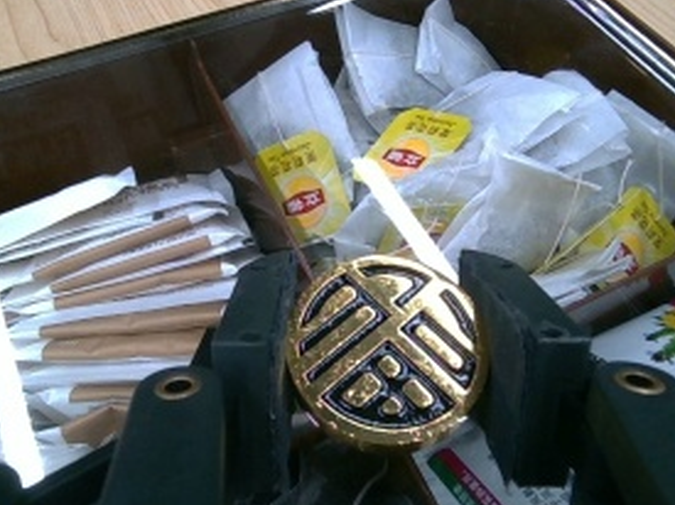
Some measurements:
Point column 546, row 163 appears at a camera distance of 156 millimeters.
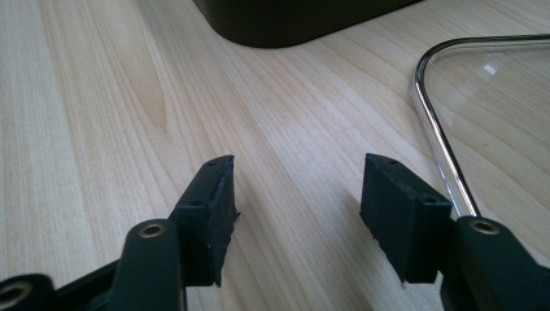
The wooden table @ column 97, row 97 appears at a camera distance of 140 millimeters.
